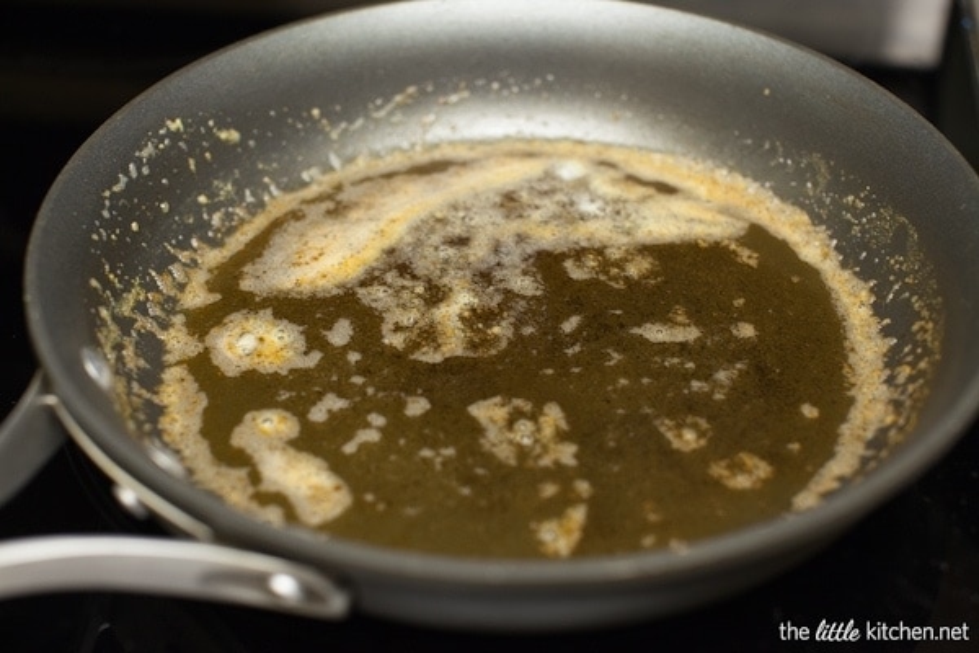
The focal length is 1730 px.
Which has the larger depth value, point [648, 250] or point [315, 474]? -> Point [648, 250] is the more distant one.
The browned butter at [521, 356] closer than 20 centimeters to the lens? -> no
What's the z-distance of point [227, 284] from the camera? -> Roughly 49.6 centimeters.
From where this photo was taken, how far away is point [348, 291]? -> That's 49.4 centimeters.
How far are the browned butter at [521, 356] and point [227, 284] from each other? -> Just about 9.0 centimeters.
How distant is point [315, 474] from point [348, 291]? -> Roughly 7.8 centimeters.
